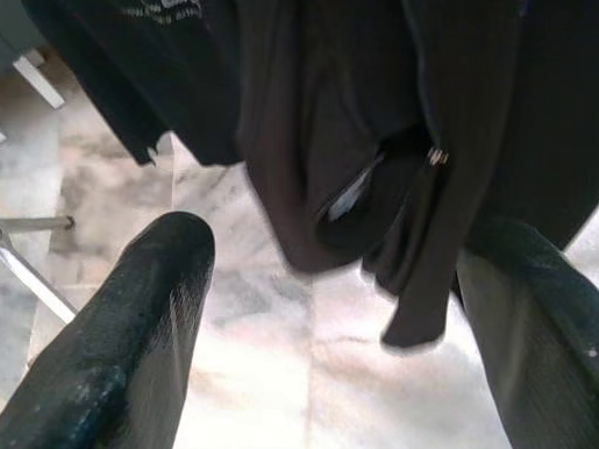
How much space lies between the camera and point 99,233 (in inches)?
38.92

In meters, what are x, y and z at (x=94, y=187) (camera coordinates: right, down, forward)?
(-0.465, -0.082, 1.062)

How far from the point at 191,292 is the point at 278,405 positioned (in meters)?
0.736

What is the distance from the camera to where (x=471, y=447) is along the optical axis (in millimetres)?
675

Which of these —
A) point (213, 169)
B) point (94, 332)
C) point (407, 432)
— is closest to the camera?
point (94, 332)

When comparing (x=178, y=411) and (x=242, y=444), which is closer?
(x=178, y=411)

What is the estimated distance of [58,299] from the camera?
29.40 inches

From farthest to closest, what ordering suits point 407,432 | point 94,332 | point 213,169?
point 213,169, point 407,432, point 94,332

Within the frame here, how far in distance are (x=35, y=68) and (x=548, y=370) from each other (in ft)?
4.482

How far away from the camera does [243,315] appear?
84.5 cm

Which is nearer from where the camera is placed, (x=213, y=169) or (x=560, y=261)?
(x=560, y=261)

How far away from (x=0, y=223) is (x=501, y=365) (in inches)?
33.80

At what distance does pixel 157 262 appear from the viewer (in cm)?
7.5

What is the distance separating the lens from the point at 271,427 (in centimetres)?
75.0

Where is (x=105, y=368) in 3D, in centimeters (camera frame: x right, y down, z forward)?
(-2.4, 1.7, 5.7)

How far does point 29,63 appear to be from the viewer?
115.5cm

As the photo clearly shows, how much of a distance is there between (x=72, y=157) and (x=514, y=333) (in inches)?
48.07

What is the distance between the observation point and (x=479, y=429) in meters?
0.679

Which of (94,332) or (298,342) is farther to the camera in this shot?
(298,342)

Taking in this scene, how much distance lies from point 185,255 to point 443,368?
2.415 ft

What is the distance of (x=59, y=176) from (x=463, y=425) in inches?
39.28

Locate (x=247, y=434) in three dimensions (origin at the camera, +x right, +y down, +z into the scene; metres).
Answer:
(-0.084, 0.338, 0.750)

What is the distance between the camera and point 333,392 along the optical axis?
75.6 centimetres
